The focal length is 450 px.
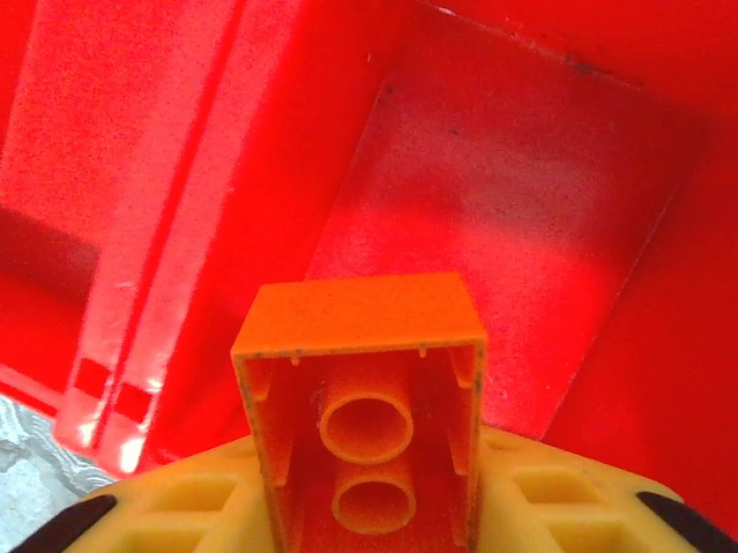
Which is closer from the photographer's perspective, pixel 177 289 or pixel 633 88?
pixel 177 289

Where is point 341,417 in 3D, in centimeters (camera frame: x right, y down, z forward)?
(-0.4, 2.2, 7.2)

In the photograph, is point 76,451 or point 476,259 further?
point 476,259

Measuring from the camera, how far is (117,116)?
158mm

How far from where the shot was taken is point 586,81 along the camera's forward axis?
135 mm

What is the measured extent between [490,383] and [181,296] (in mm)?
110

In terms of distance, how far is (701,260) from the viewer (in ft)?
0.367

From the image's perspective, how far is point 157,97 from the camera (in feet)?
0.252

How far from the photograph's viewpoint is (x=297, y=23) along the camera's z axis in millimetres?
73

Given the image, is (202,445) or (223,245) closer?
(223,245)

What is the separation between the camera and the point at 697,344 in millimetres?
101

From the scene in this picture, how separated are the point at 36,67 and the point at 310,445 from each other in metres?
0.168

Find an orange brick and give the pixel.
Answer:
[360, 403]

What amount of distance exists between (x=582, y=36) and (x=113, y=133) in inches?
6.05

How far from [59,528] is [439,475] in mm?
56

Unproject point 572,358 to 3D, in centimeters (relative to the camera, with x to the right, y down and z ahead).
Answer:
(6.7, 2.7, 14.8)

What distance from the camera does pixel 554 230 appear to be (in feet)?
0.471

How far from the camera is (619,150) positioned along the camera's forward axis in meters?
0.137
